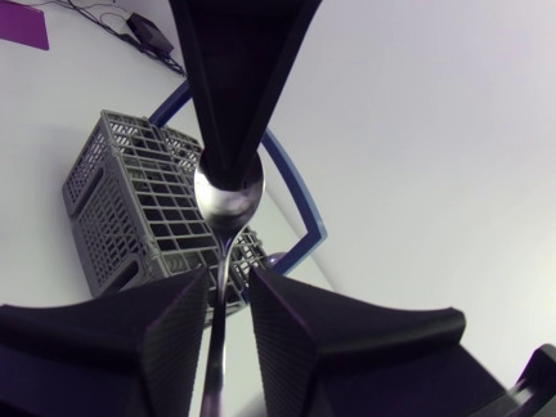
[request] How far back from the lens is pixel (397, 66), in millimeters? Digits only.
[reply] 664
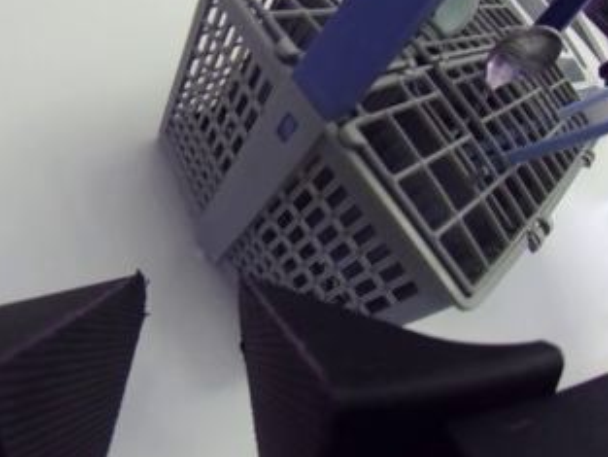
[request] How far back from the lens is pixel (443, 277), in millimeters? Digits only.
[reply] 126
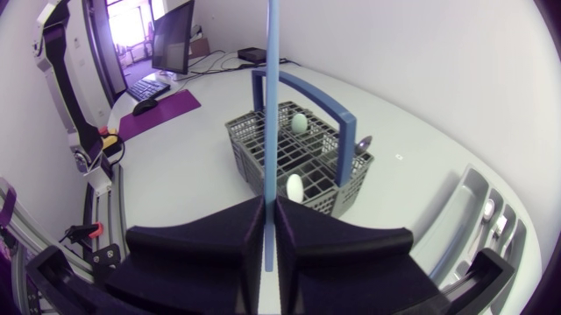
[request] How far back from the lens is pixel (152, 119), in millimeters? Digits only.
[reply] 649
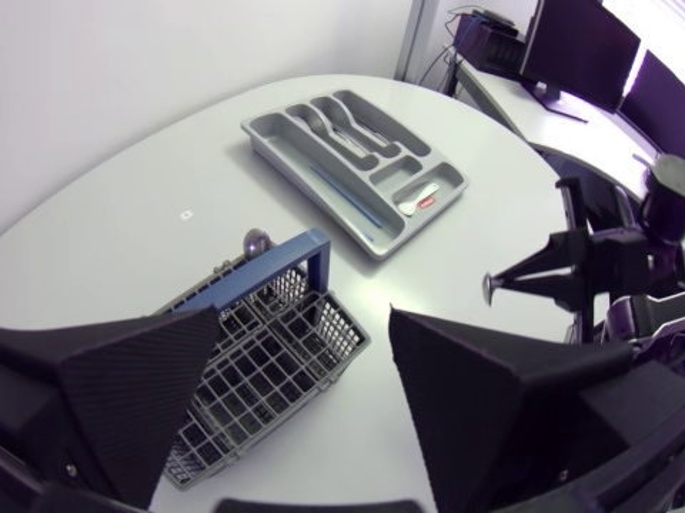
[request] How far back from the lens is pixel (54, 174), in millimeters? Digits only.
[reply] 434
